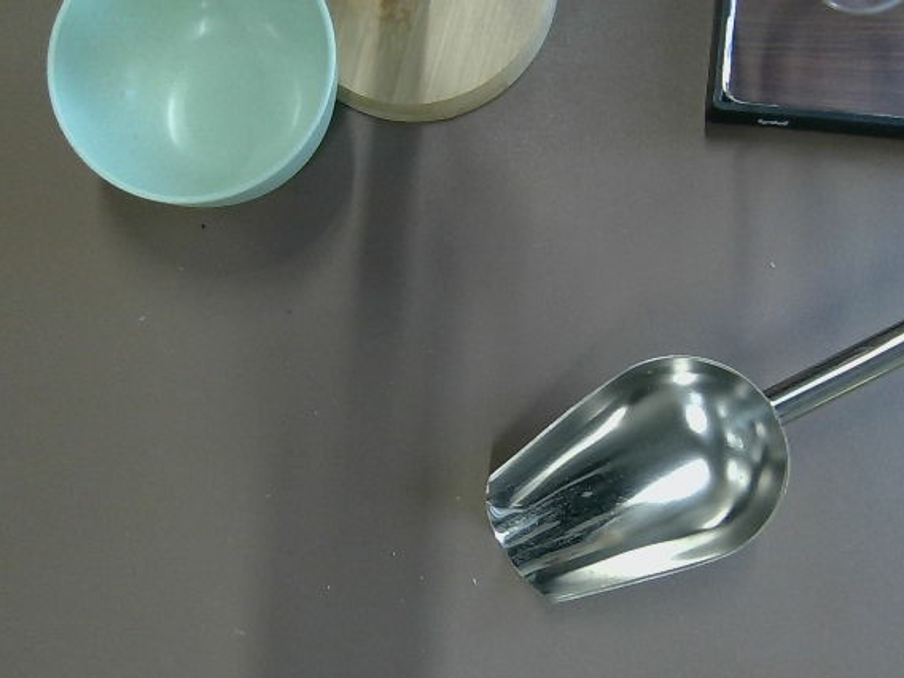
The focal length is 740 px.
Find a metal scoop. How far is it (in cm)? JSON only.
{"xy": [658, 476], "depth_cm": 35.6}
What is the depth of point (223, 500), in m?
0.38
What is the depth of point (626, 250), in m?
0.39
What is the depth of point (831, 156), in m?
0.39
